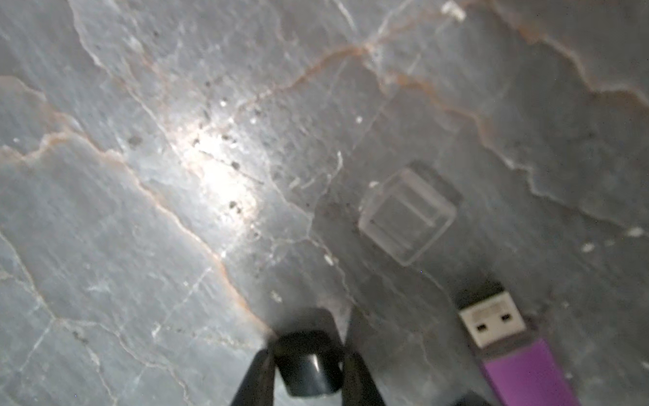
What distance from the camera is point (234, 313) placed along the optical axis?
0.094m

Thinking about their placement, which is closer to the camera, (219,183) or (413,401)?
(219,183)

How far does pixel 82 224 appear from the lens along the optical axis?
8.7 cm

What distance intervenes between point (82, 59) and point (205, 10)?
1.23 inches

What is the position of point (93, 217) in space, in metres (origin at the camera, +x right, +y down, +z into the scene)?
(-0.062, 0.003, 0.085)

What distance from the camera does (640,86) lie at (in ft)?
0.215

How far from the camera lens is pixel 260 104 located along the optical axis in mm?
71

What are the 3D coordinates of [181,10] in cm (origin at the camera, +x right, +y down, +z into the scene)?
(-3.0, -3.8, 6.5)

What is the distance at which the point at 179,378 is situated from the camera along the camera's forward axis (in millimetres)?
106

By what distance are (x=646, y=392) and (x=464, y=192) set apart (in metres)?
0.076

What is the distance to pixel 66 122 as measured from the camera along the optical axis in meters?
0.076

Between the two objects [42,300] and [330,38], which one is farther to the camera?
[42,300]

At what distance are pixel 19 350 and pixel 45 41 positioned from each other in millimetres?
96

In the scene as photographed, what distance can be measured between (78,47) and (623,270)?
0.135 metres

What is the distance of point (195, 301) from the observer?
0.308ft

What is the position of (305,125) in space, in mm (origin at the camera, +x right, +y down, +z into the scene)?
(-4, -17, 73)

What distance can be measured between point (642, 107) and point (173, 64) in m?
0.098

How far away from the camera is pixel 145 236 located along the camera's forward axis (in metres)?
0.087

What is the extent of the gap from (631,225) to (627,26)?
0.132 feet

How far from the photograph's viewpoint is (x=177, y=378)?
0.106m

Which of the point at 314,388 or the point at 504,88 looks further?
the point at 314,388
